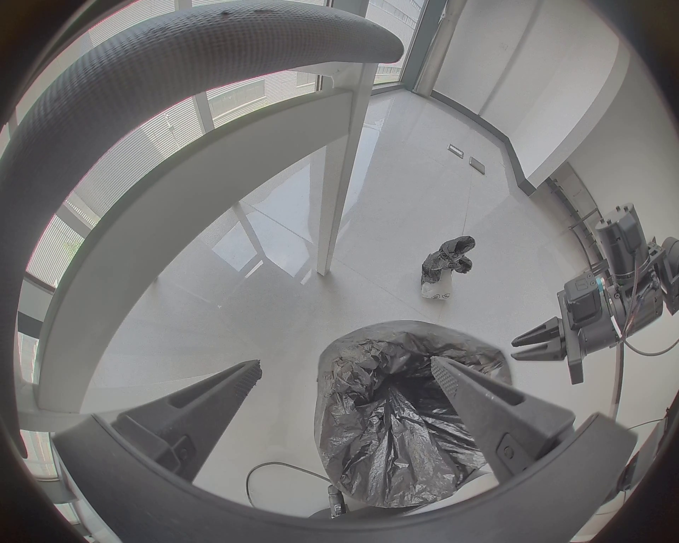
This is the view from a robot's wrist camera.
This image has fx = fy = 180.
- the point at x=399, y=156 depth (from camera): 0.734 m.
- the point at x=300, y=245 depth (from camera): 0.485 m.
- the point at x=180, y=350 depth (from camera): 0.332 m.
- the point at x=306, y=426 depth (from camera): 0.324 m.
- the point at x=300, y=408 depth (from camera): 0.338 m.
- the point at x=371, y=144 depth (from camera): 0.739 m.
